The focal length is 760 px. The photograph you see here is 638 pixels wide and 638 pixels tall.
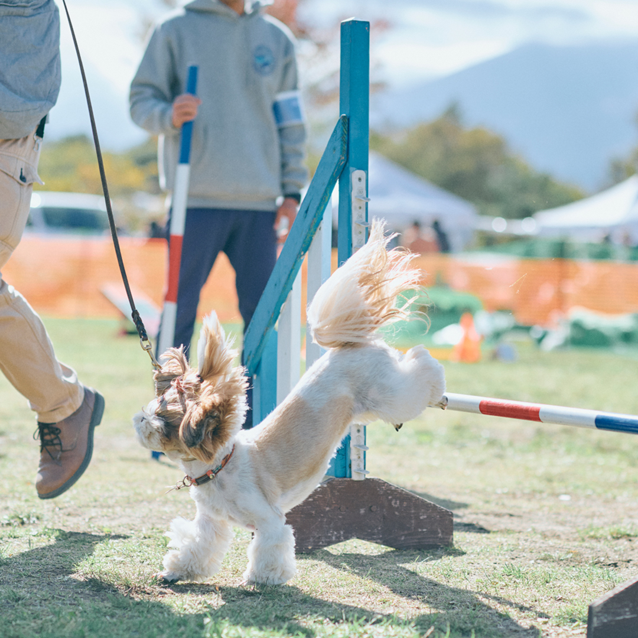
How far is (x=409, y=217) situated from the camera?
20.0 metres

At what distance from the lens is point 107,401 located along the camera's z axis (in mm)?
6340

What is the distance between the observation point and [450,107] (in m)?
69.6

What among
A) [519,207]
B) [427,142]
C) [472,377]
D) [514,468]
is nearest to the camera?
[514,468]

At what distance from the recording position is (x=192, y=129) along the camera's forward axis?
4.04 m

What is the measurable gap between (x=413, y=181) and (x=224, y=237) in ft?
59.3

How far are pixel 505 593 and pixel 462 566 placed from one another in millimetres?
315

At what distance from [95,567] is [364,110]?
191 cm

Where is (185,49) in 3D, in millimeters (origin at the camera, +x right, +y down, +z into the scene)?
(-722, -1453, 4094)

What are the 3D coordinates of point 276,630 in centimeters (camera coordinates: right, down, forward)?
(-12, 85, 208)

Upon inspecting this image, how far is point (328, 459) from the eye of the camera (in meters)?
2.53

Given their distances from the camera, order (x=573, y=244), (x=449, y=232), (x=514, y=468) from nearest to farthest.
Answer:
(x=514, y=468)
(x=573, y=244)
(x=449, y=232)

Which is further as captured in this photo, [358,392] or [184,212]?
[184,212]

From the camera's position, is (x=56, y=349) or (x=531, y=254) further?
(x=531, y=254)

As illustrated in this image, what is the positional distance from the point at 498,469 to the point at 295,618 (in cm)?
281

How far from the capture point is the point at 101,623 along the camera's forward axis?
208cm

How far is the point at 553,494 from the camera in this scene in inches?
162

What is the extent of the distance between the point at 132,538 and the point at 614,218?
716 inches

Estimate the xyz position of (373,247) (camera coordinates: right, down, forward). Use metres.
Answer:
(0.18, -0.24, 2.55)

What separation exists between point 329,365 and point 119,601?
0.97 metres

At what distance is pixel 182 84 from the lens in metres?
4.13

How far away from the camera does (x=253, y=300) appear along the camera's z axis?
394 cm

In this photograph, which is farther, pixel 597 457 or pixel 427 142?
pixel 427 142
